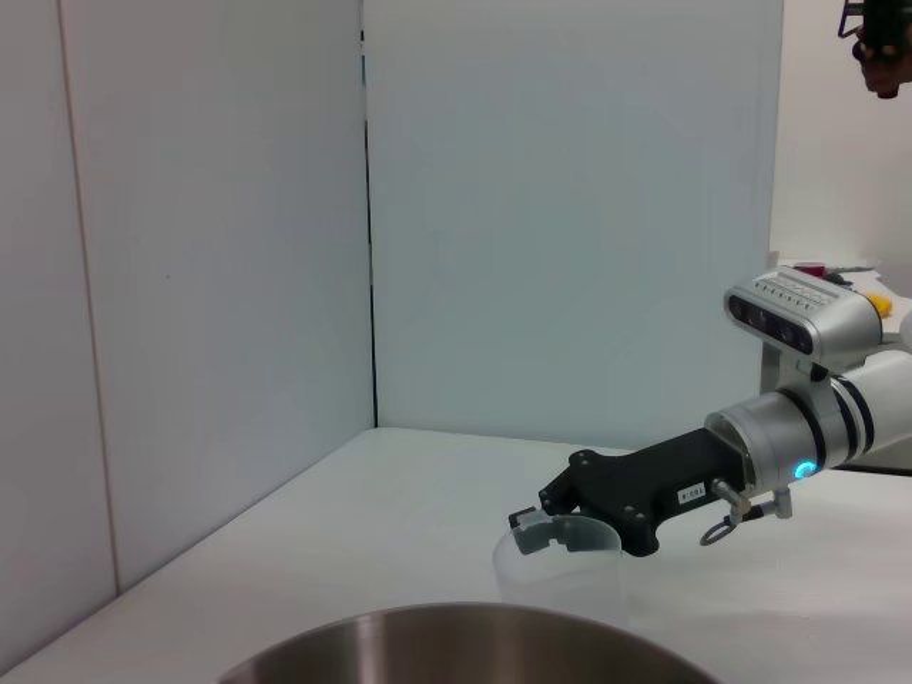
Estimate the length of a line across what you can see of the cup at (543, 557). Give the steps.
Physical size: about 7.2 cm
Opposite edges: (496, 547), (618, 574)
Size in the image = sqrt((618 - 496)^2 + (574 - 547)^2) = 125 px
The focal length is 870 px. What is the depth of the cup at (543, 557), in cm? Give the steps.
Distance = focal length * physical size / size in the image = 870 * 7.2 / 125 = 50.1 cm
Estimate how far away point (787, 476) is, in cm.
54.0
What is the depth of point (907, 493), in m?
0.75
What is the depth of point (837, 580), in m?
0.60
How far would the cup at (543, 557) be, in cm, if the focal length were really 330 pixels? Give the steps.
Distance = focal length * physical size / size in the image = 330 * 7.2 / 125 = 19.0 cm
